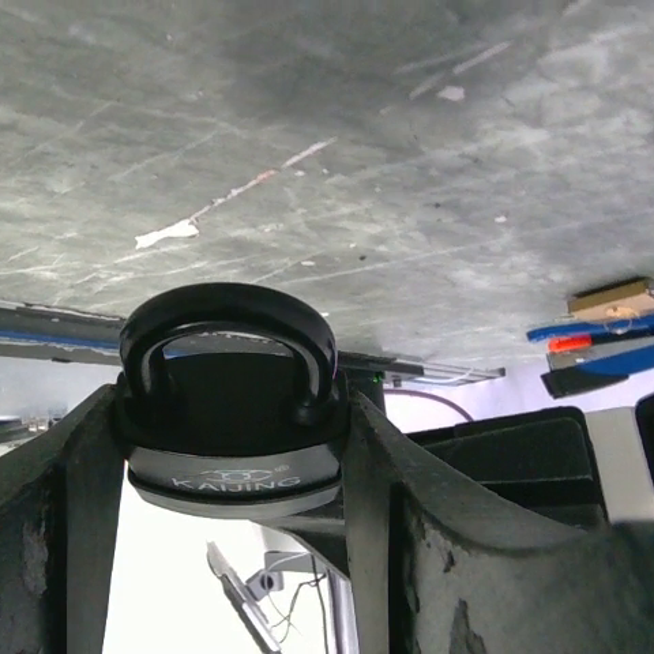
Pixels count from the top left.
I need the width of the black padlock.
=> Edge to edge, the black padlock spans 53 mm.
